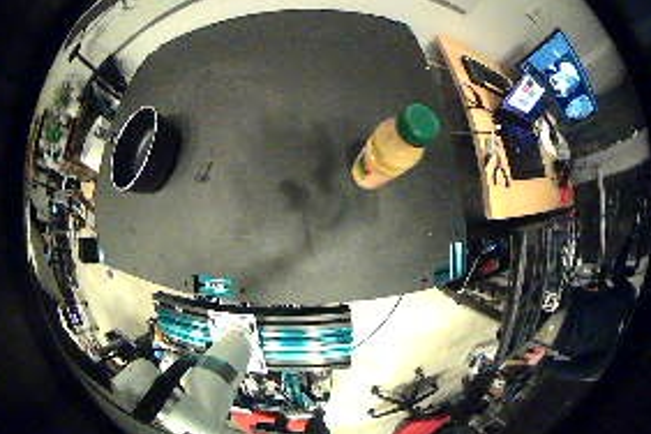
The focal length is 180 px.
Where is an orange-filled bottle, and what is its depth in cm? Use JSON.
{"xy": [393, 148], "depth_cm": 18.1}
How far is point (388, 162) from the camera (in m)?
0.197
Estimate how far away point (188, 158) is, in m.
0.326
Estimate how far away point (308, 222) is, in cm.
32.3
